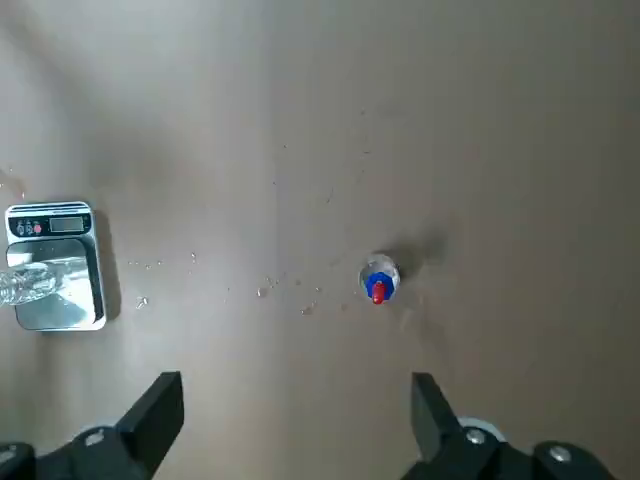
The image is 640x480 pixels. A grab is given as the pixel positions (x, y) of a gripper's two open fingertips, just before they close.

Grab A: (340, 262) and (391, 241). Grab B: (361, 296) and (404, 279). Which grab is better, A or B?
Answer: B

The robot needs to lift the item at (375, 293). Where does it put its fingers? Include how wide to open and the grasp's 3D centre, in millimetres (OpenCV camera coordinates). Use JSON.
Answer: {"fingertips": [[354, 293], [405, 271]], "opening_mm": 69, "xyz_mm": [74, 52, 493]}

